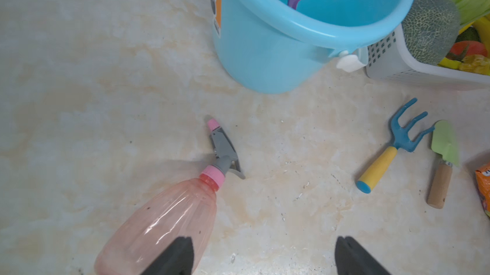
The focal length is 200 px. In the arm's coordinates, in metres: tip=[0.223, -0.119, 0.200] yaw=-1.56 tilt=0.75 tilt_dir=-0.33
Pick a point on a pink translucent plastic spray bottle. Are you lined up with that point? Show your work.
Pink translucent plastic spray bottle: pixel (179, 213)
Going straight down, the gripper lands at: (217, 199)
Error right in the picture: about -0.045 m
Error up in the picture: about -0.007 m
Picture right, in the arm's axes = (cos(yaw), sin(yaw)) = (cos(-1.56), sin(-1.56)) = (0.011, -1.000)
Picture up, in the arm's axes = (-sin(yaw), cos(yaw)) = (1.000, 0.011)
Move = error right * picture right + error up * picture up = -0.045 * (0.011, -1.000) + (-0.007) * (1.000, 0.011) = (-0.007, 0.045) m
New position = tip + move = (0.223, -0.119) + (-0.007, 0.045) = (0.216, -0.074) m
Length of the move = sqrt((-0.007)^2 + 0.045^2) = 0.046 m
Lined up (within 0.02 m)? 0.046 >= 0.02, so no
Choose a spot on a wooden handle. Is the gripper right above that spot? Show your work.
Wooden handle: pixel (441, 181)
Going straight down, the gripper lands at: (217, 199)
Error right in the picture: about 0.403 m
Error up in the picture: about 0.020 m
Picture right, in the arm's axes = (cos(yaw), sin(yaw)) = (cos(-1.56), sin(-1.56)) = (0.011, -1.000)
Picture up, in the arm's axes = (-sin(yaw), cos(yaw)) = (1.000, 0.011)
Move = error right * picture right + error up * picture up = 0.403 * (0.011, -1.000) + 0.020 * (1.000, 0.011) = (0.024, -0.403) m
New position = tip + move = (0.223, -0.119) + (0.024, -0.403) = (0.247, -0.522) m
Length of the move = sqrt(0.024^2 + (-0.403)^2) = 0.404 m
Lined up (within 0.02 m)? 0.404 >= 0.02, so no
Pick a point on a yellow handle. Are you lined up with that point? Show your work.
Yellow handle: pixel (371, 177)
Going straight down, the gripper lands at: (217, 199)
Error right in the picture: about 0.243 m
Error up in the picture: about 0.026 m
Picture right, in the arm's axes = (cos(yaw), sin(yaw)) = (cos(-1.56), sin(-1.56)) = (0.011, -1.000)
Picture up, in the arm's axes = (-sin(yaw), cos(yaw)) = (1.000, 0.011)
Move = error right * picture right + error up * picture up = 0.243 * (0.011, -1.000) + 0.026 * (1.000, 0.011) = (0.029, -0.243) m
New position = tip + move = (0.223, -0.119) + (0.029, -0.243) = (0.252, -0.362) m
Length of the move = sqrt(0.029^2 + (-0.243)^2) = 0.245 m
Lined up (within 0.02 m)? 0.245 >= 0.02, so no
